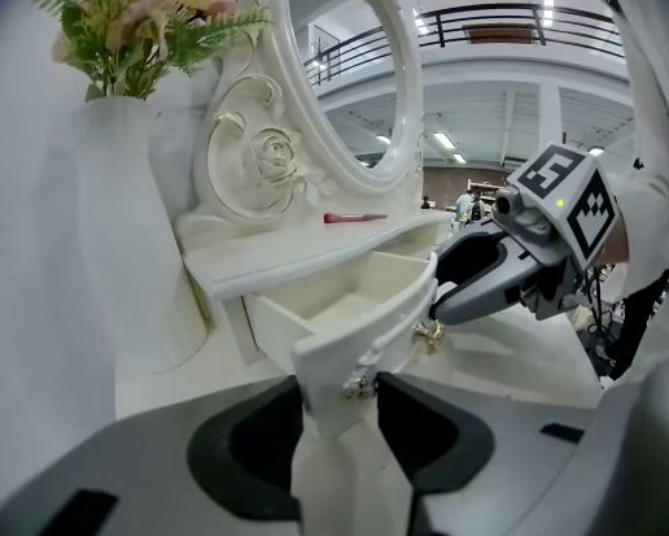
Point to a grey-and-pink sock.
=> I'd need a view that shows the grey-and-pink sock, and this one doesn't.
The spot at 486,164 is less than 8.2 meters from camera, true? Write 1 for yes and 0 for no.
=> 1
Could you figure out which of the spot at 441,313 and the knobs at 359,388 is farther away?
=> The spot at 441,313, by depth.
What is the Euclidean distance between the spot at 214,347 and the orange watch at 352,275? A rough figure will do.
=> I can't spot any orange watch.
